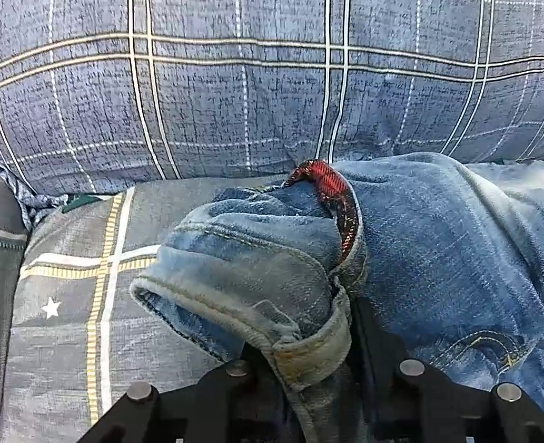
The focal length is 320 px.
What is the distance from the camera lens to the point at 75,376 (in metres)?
0.160

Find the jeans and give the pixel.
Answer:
[454,262]

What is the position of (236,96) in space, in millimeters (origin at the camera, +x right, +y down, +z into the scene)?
(-29, -93, 232)

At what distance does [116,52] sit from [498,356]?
0.316m

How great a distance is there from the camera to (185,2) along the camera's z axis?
0.186m

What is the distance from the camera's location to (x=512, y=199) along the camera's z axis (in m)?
0.144

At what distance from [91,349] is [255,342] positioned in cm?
15.3

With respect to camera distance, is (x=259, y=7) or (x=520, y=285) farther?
(x=259, y=7)

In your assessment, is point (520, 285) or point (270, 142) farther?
point (270, 142)

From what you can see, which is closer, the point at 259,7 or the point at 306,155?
the point at 259,7

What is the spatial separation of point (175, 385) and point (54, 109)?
8.64 inches

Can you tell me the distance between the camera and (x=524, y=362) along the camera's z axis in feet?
0.443

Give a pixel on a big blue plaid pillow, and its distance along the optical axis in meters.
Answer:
(269,45), 0.213 meters

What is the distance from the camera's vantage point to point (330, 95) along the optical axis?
0.793 feet

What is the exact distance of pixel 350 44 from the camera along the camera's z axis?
220 mm

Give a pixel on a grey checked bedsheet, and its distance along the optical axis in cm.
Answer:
[75,283], 20.4 cm

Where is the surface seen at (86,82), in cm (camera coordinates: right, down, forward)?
(-14.5, -10.3, 20.1)

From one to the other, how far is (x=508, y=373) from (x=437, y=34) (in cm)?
26.9

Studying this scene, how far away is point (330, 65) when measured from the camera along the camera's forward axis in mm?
228

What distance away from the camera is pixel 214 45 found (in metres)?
0.207
